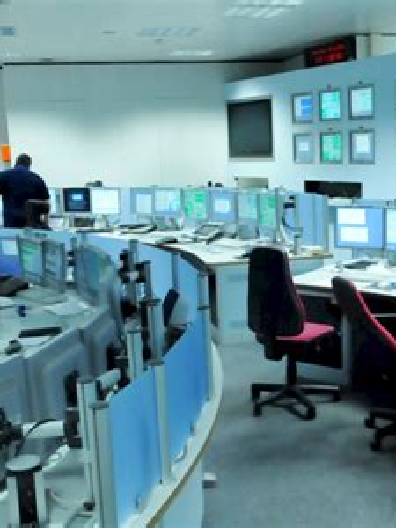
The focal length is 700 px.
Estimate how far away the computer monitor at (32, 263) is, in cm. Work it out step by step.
Opposite edges: (29, 237), (33, 284)
True size ≈ 30.5 cm
Size in pixels = √((33 - 29)² + (284 - 237)²) = 47 px
Distance = focal length · true size / size in pixels = 700 · 30.5 / 47 = 454.3 cm
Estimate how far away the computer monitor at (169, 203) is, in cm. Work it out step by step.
Opposite edges: (154, 201), (181, 201)
True size ≈ 27.3 cm
Size in pixels = 181 - 154 = 27 px
Distance = focal length · true size / size in pixels = 700 · 27.3 / 27 = 707.8 cm
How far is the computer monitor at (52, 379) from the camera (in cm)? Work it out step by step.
Opposite edges: (60, 333), (60, 418)
True size ≈ 25.3 cm
Size in pixels = 418 - 333 = 85 px
Distance = focal length · true size / size in pixels = 700 · 25.3 / 85 = 208.4 cm
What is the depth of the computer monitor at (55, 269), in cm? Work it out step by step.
Opposite edges: (54, 239), (53, 290)
True size ≈ 30.8 cm
Size in pixels = √((54 - 53)² + (290 - 239)²) = 51 px
Distance = focal length · true size / size in pixels = 700 · 30.8 / 51 = 422.7 cm
